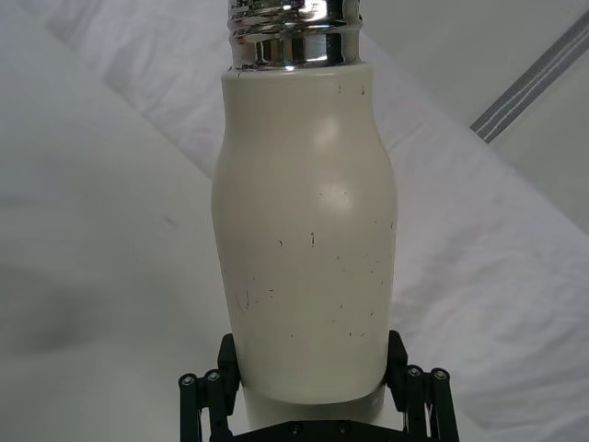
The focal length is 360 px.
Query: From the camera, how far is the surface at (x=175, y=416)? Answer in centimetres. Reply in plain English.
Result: By my estimate, the surface at (x=175, y=416) is 24.6 centimeters from the camera.
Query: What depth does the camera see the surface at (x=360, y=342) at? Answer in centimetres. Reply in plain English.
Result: The depth of the surface at (x=360, y=342) is 13.8 centimeters.
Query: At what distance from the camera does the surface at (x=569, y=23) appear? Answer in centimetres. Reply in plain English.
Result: The image puts the surface at (x=569, y=23) at a depth of 59.8 centimeters.
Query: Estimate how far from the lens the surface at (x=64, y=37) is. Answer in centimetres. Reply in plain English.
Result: The surface at (x=64, y=37) lies at roughly 61.9 centimeters from the camera.
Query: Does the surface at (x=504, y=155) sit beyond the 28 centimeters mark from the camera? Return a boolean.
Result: true
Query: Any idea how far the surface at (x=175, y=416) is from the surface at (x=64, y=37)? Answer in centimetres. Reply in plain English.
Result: The surface at (x=175, y=416) and the surface at (x=64, y=37) sit about 67.0 centimeters from each other.
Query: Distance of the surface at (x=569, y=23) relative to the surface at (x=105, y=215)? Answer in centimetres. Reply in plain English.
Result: A string stretched from the surface at (x=105, y=215) to the surface at (x=569, y=23) would measure 75.8 centimeters.
